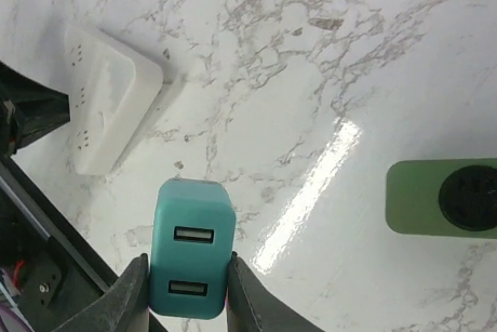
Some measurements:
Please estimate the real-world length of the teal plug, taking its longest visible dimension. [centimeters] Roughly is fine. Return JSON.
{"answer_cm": 5}

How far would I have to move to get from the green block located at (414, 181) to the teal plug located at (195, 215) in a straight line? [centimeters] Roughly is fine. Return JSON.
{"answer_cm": 18}

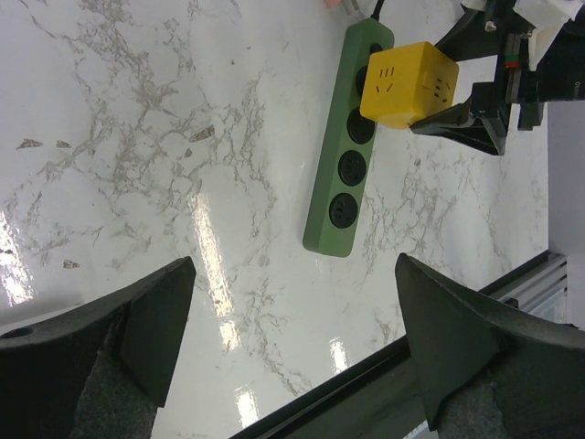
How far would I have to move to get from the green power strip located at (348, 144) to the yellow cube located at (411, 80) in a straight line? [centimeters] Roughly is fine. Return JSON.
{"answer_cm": 9}

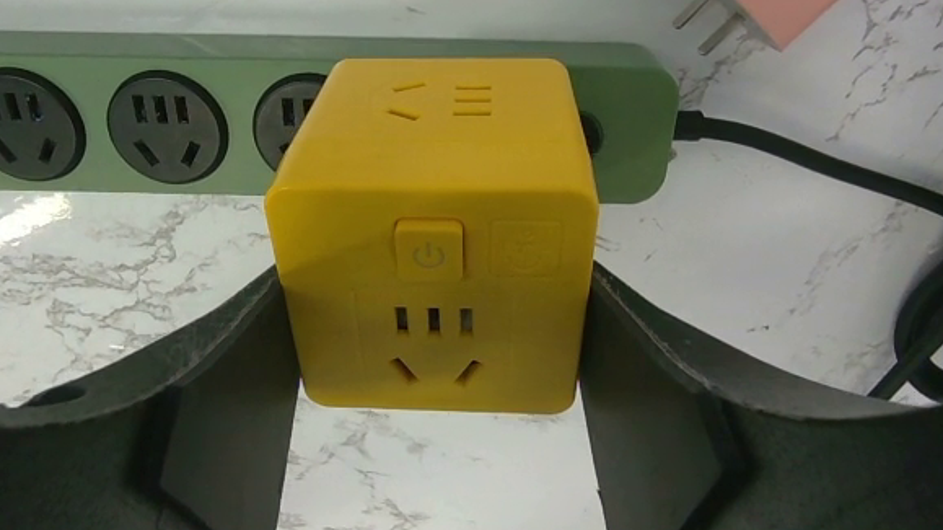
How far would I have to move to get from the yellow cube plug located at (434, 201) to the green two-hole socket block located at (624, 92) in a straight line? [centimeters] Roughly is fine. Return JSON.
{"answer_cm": 10}

